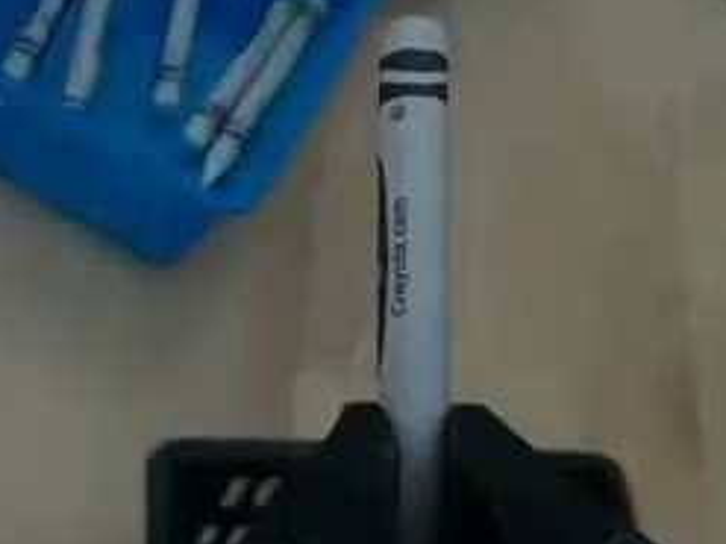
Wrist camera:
Q: Range to the pale grey crayon at (407,227) (inches)?
A: 4.3
Q: From the camera, how far is the spot at pixel (280,466) (inches)?
A: 7.7
Q: In terms of distance to the camera, which is greater: the spot at pixel (204,507) or the spot at pixel (313,383)?
A: spot at pixel (313,383)
Q: What's the z-distance of the spot at pixel (703,72) from the camera (inches)?
A: 16.0
Q: Distance from the spot at pixel (266,351) to the pale grey crayon at (407,227) (inches)?
A: 6.4
Q: How far is the spot at pixel (703,72) away from the spot at pixel (204,507) (inches)?
A: 12.1
